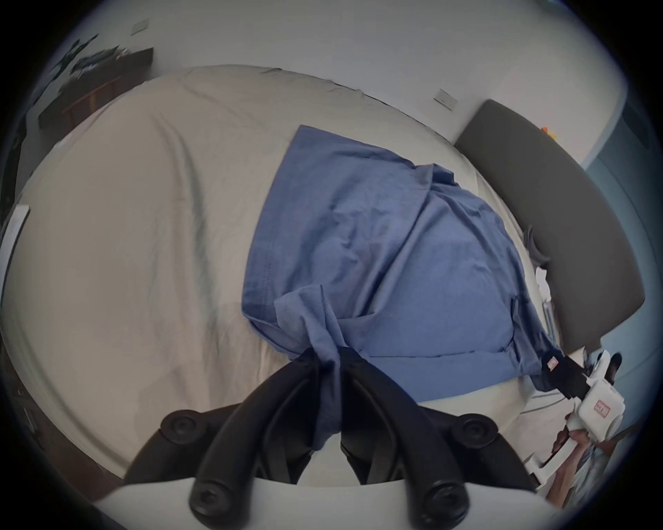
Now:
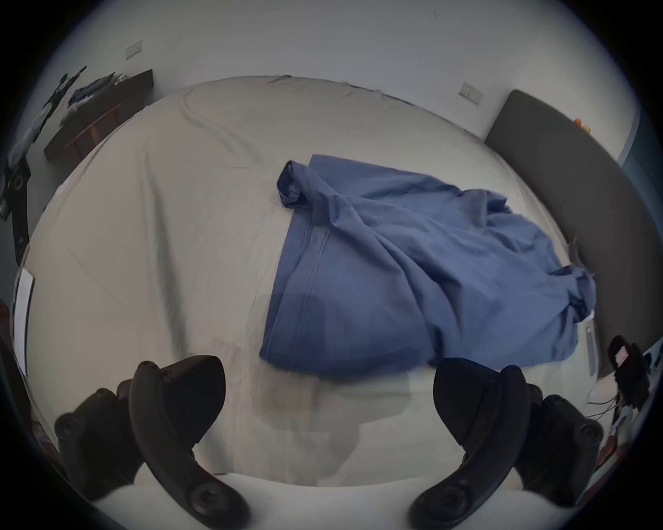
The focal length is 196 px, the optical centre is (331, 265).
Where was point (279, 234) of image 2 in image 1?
[276, 162]
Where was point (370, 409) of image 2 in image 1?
[340, 266]
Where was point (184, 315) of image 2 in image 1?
[200, 197]
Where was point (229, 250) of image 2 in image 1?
[240, 166]
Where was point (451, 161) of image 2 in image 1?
[414, 148]
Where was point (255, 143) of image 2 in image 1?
[256, 113]
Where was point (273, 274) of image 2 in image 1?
[271, 180]
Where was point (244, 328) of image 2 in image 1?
[248, 205]
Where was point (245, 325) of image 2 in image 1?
[249, 203]
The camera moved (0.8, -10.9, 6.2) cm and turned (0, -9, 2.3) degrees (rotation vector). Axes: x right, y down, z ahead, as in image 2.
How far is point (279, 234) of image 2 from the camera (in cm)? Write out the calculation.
Match in image 1: (276, 162)
Lens distortion: too large to triangulate
Estimated depth ≈ 18.7 cm
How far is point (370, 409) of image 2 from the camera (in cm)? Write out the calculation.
Match in image 1: (340, 266)
Lens distortion: too large to triangulate
Estimated depth ≈ 12.1 cm
